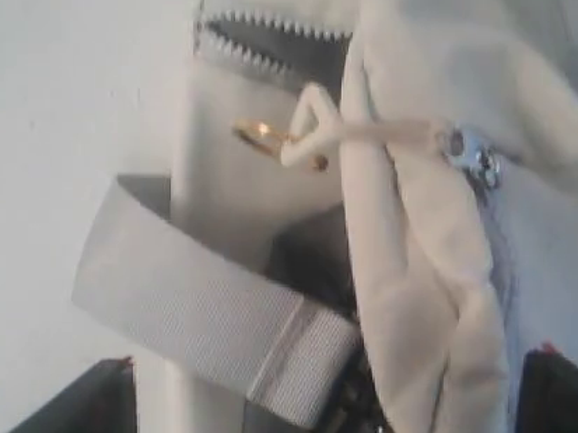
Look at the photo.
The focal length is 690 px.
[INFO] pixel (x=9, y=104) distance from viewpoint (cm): 24.3
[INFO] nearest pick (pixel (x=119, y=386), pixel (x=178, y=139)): pixel (x=119, y=386)
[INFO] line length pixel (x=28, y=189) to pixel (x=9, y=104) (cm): 3.0
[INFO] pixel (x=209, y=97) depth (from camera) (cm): 25.1
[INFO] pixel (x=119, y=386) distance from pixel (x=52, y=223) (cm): 15.6
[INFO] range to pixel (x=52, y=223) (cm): 24.9
